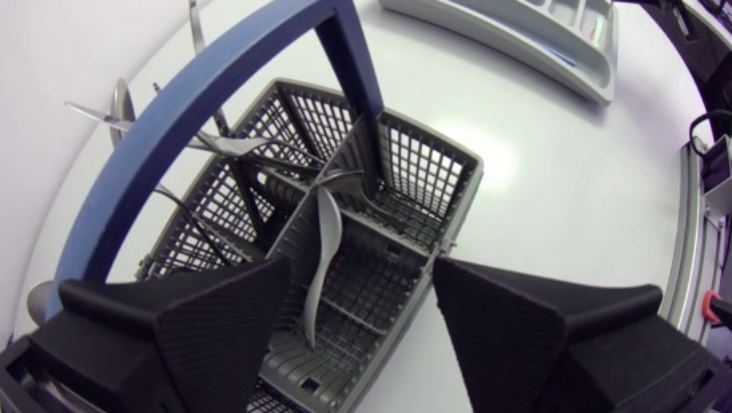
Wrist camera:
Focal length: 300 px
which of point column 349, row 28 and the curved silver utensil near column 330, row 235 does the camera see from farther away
curved silver utensil near column 330, row 235

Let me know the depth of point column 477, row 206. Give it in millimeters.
264

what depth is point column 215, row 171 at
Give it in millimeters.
179

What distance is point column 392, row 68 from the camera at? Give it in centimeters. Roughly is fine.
33

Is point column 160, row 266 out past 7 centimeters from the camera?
yep

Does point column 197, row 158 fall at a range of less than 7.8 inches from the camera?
nope

